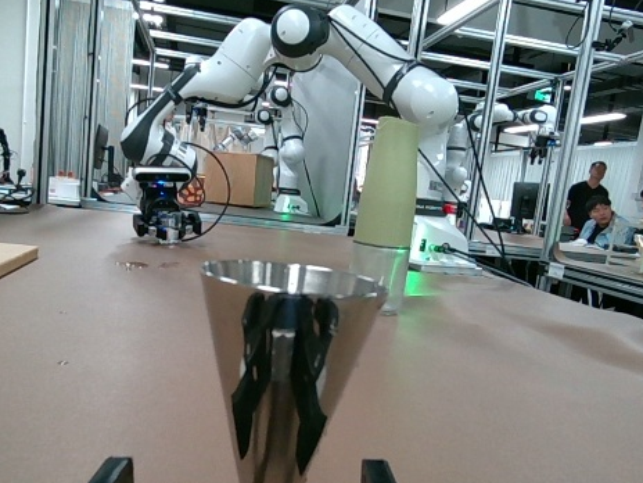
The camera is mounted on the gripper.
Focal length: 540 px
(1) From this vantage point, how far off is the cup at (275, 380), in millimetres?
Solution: 116 mm
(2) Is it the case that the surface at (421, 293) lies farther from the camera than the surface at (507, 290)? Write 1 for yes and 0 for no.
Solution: 0
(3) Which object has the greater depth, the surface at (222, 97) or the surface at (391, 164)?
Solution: the surface at (222, 97)
